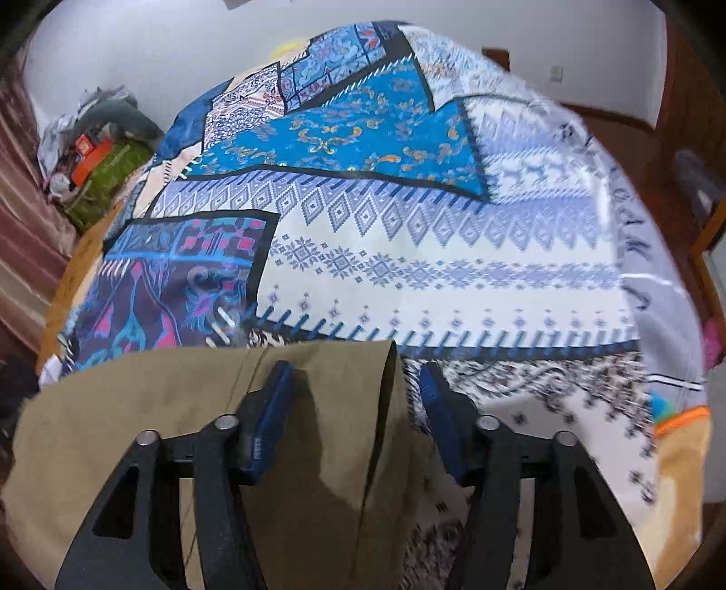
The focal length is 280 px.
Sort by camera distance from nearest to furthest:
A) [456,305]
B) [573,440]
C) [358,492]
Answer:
[573,440] < [358,492] < [456,305]

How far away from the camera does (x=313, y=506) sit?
8.8 centimetres

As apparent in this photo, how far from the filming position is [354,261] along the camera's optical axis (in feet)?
0.55

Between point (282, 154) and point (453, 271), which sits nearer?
point (453, 271)

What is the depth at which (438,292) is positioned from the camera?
0.515 ft

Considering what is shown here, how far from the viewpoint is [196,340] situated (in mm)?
143

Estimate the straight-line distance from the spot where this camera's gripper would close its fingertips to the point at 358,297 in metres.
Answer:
0.05

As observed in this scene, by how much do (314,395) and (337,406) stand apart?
0.01 metres

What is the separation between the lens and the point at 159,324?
0.15 meters

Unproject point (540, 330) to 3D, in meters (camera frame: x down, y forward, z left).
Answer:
(0.016, 0.125, -0.098)

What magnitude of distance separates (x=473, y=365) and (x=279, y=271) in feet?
0.39

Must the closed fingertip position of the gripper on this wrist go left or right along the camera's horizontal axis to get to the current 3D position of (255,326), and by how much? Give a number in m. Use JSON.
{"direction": "left", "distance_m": 0.057}

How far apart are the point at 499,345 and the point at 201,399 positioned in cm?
14.8

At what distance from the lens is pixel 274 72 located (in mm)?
378

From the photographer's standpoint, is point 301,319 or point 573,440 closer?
point 573,440

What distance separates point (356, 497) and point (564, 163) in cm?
25.6

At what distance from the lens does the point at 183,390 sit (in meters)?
0.11

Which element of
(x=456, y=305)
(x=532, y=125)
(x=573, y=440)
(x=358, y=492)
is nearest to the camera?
(x=573, y=440)

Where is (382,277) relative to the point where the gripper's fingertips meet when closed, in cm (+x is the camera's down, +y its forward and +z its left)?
(-5.0, 3.7, -1.5)

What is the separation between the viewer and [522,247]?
0.497 ft

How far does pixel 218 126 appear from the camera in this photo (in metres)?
0.40

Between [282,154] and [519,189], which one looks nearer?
[519,189]

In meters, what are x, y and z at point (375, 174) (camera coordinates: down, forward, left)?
(-0.088, 0.183, -0.014)

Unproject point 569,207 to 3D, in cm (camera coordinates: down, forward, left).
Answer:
(-6.5, 14.5, -14.9)

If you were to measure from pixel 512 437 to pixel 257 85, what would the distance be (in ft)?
1.98

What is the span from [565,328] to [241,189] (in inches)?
8.74

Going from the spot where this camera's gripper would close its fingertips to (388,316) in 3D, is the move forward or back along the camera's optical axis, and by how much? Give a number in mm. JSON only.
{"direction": "forward", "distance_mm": 30}
